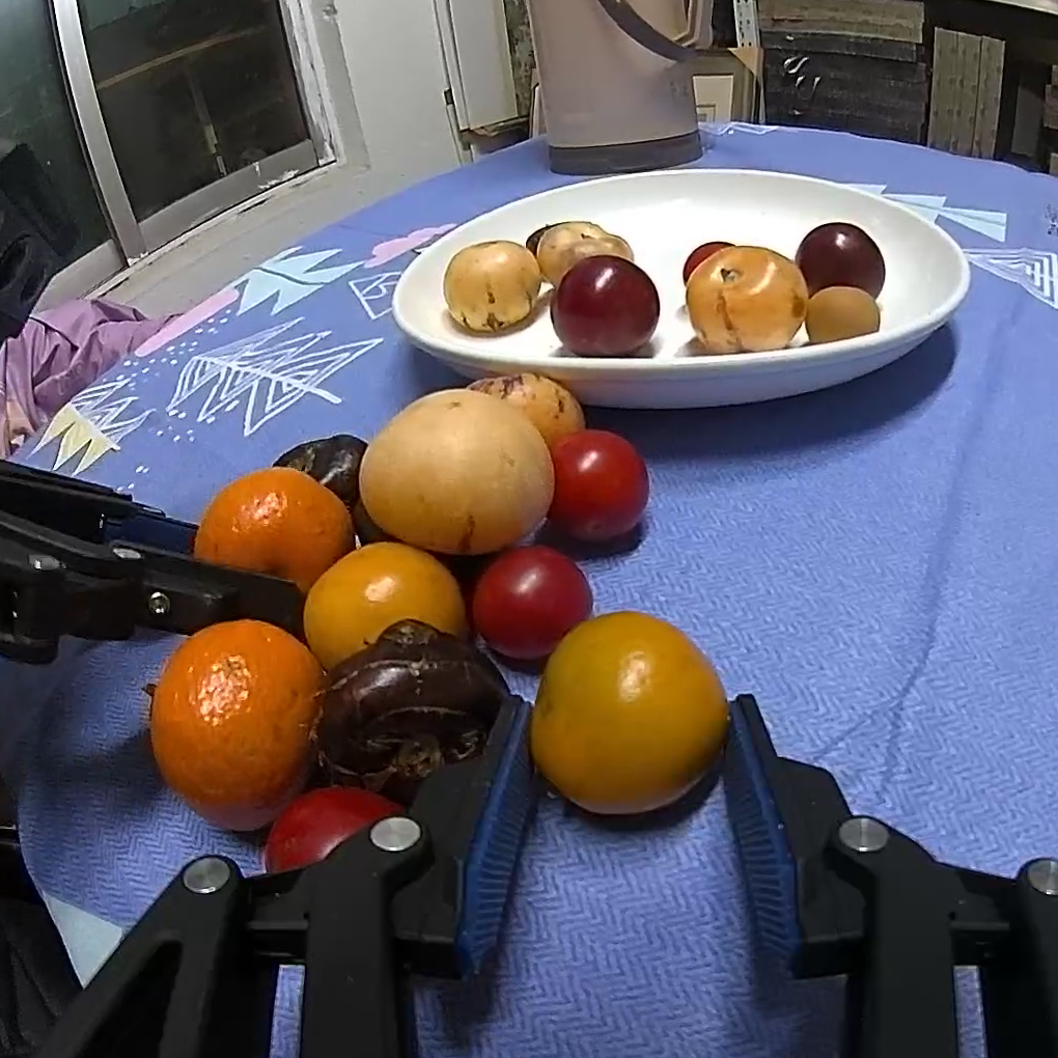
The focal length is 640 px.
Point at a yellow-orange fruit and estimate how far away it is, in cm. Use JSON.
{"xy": [627, 714], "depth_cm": 10.3}
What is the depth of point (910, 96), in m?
1.030
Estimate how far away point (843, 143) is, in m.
0.546
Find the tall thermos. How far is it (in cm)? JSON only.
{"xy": [611, 30], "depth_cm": 42.0}
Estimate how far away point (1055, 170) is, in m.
0.933
